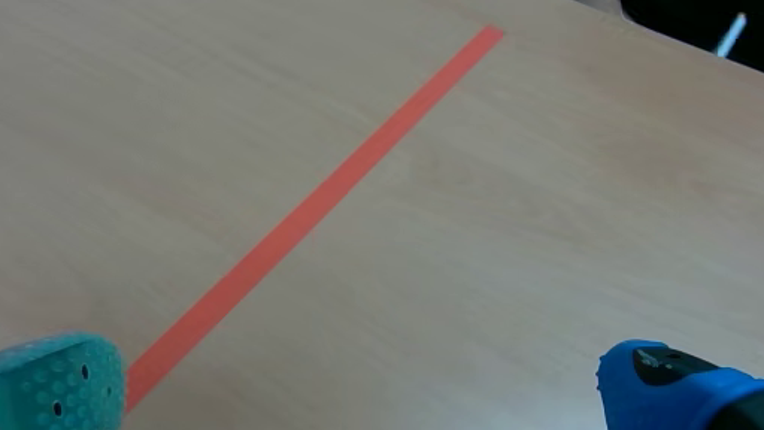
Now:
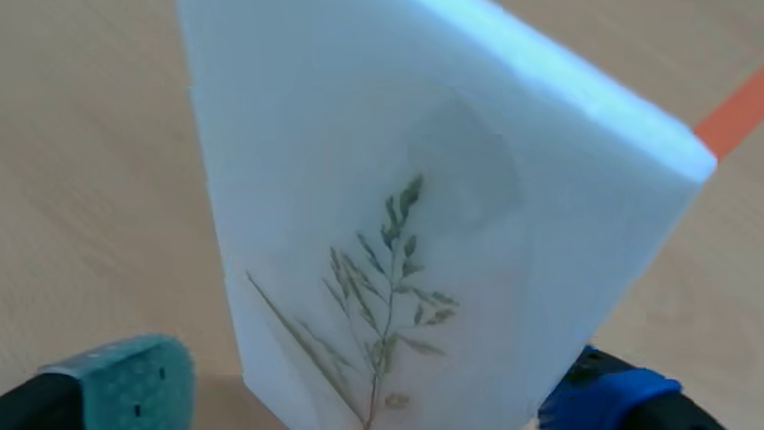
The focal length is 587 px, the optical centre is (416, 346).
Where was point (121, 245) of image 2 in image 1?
[139, 171]
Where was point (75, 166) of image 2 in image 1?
[100, 138]
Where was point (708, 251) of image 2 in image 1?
[455, 123]
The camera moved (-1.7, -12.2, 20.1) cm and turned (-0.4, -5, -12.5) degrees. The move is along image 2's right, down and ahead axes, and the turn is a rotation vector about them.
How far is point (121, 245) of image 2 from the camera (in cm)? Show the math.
Same point in image 1: (139, 171)
Lens distortion: small
Without the rotation = (139, 171) rotated by (0.4, 5, 12.5) degrees = (241, 124)
Parallax in y = 124 - 245 = -121 px
Pixels from centre = 124 - 346 = -222 px
Depth = (focal length * move down - pixels from centre * move ahead) / parallax = (587 * (-12.2) - (-222) * 20.1) / (-121) = (-7161.4 - (-4462.2)) / (-121) = -2699.2 / (-121) = 22.3 cm
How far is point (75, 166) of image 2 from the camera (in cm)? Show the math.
Same point in image 1: (100, 138)
Lens distortion: small
Without the rotation = (100, 138) rotated by (0.4, 5, 12.5) degrees = (212, 86)
Parallax in x = 212 - 75 = 137 px
Pixels from centre = 212 - 416 = -204 px
Depth = (focal length * move right - pixels from centre * move ahead) / parallax = (587 * (-1.7) - (-204) * 20.1) / 137 = (-997.9 - (-4100.4)) / 137 = 3102.5 / 137 = 22.6 cm
